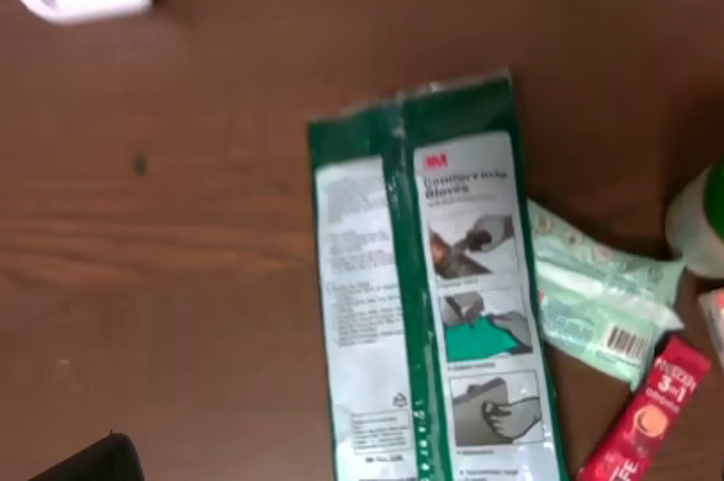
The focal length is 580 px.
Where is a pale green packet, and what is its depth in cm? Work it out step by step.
Position in the image: (607, 289)
Endpoints: (570, 352), (611, 250)
Size in pixels = sqrt((611 - 570)^2 + (352 - 250)^2) = 110 px
True size ≈ 6.4 cm
Distance = focal length * true size / size in pixels = 580 * 6.4 / 110 = 33.7 cm
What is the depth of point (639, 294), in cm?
33.2
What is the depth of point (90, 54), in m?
0.417
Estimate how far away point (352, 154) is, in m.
0.374
